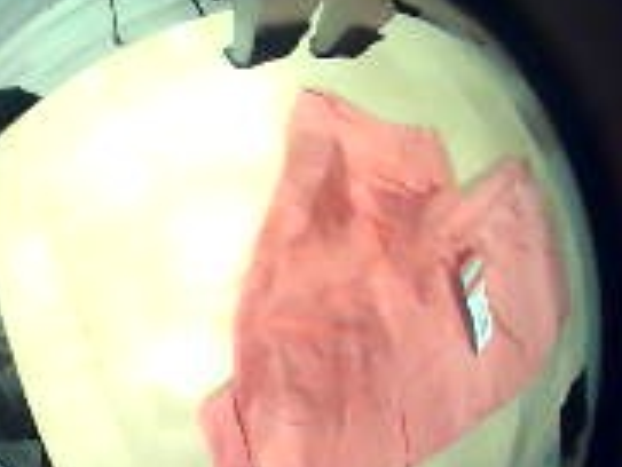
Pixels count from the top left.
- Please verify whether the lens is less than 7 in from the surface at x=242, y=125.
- no
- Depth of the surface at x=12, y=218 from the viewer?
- Its depth is about 17.4 cm.
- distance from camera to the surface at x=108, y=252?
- I'd say 19.5 cm.
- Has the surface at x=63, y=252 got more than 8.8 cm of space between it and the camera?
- yes
